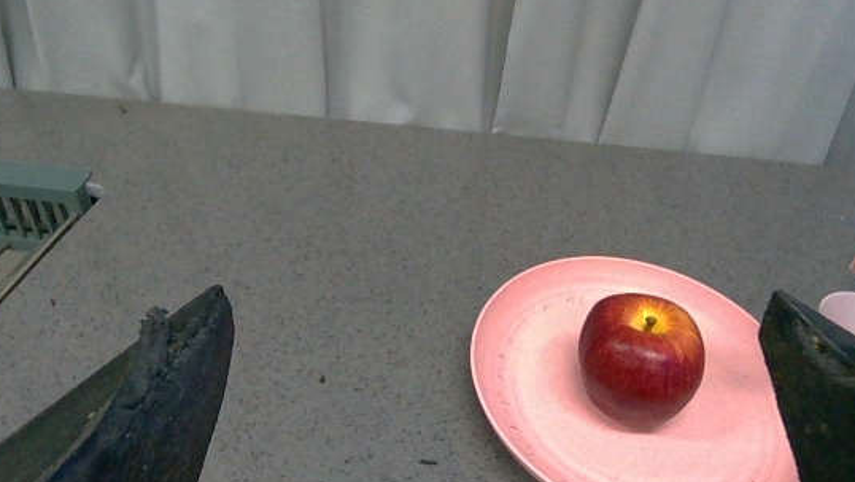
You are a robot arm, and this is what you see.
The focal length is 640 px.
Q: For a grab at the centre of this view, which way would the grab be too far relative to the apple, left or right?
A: Left.
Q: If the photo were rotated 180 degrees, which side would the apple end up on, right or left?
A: Left.
